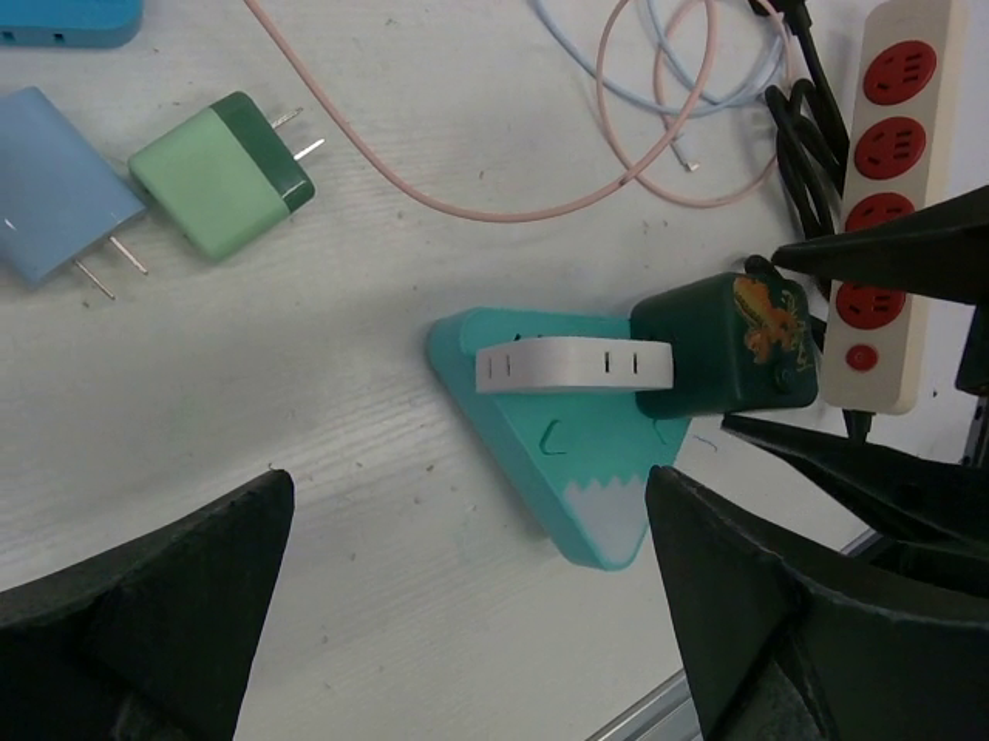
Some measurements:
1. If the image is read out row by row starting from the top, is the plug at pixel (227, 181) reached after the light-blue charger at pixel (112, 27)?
yes
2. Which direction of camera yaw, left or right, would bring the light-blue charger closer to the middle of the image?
left
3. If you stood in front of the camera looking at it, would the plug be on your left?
no
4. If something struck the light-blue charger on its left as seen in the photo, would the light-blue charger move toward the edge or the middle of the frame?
the middle
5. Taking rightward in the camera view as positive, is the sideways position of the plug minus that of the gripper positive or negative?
negative
